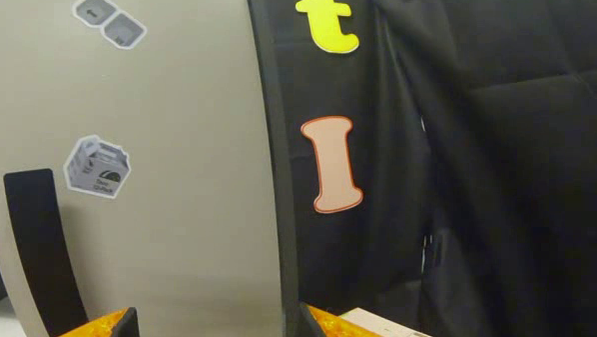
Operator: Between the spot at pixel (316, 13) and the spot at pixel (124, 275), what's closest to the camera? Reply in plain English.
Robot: The nearer to the camera, of the spot at pixel (316, 13) and the spot at pixel (124, 275), is the spot at pixel (124, 275).
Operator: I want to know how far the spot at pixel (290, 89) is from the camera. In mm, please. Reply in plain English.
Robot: Seen from the camera, the spot at pixel (290, 89) lies at a depth of 868 mm.
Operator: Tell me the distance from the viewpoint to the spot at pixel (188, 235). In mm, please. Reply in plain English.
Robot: Looking through the camera, the spot at pixel (188, 235) is about 262 mm away.
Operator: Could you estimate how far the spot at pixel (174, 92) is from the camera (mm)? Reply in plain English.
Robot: From the lens, the spot at pixel (174, 92) is about 253 mm away.
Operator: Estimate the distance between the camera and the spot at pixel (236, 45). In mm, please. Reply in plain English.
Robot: The z-distance from the camera to the spot at pixel (236, 45) is 271 mm.
